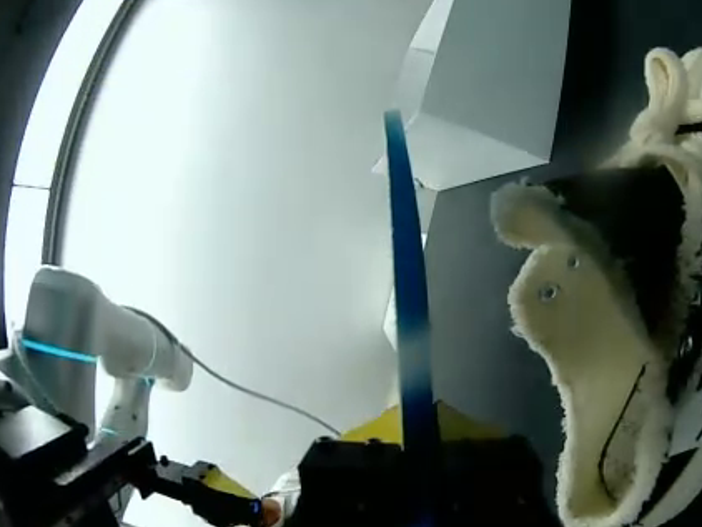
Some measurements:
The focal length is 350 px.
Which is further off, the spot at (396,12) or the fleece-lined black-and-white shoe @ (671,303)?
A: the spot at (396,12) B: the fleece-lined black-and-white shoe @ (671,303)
A

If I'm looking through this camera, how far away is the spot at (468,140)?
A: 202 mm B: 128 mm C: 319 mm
C

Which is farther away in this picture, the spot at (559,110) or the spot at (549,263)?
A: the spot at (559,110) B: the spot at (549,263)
A

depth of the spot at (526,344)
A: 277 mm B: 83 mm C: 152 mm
A

